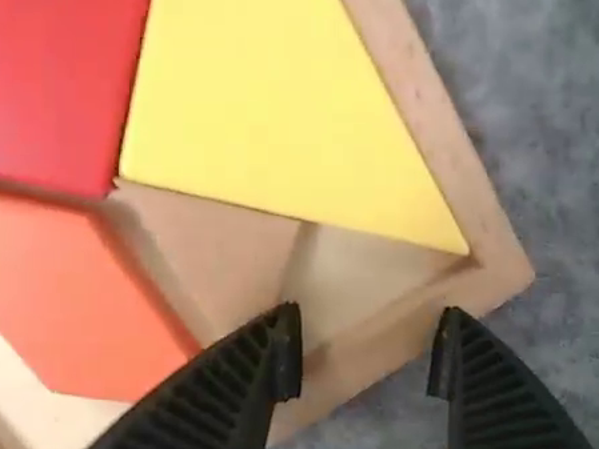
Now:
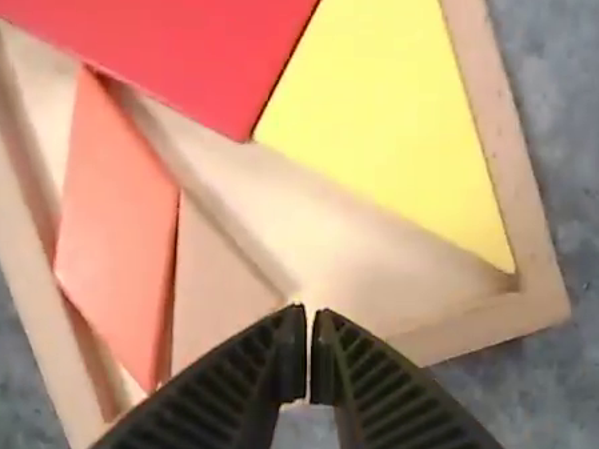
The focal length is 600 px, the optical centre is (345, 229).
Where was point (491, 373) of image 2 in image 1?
hidden
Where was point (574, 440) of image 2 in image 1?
[334, 431]
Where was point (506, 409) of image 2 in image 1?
hidden
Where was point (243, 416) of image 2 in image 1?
on the gripper
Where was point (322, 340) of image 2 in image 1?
on the gripper
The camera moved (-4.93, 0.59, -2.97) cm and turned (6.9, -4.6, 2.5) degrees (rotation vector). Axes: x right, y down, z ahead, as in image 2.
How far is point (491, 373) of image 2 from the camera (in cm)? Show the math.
In image 1: hidden, so can't triangulate
Estimated depth ≈ 15.4 cm
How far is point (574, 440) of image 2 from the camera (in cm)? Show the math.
In image 1: (334, 431)
Lens distortion: small
Corrected for the turn = (334, 431) rotated by (-6.9, 4.6, -2.5) degrees = (394, 515)
Parallax in x = 394 − 574 = -180 px
Pixels from centre = 394 − 345 = 49 px
Depth = (focal length × move right − pixels from centre × move ahead) / parallax = (600 × (-4.93) − 49 × (-2.97)) / (-180) = (-2958 − (-145.53)) / (-180) = -2812.47 / (-180) = 15.6 cm
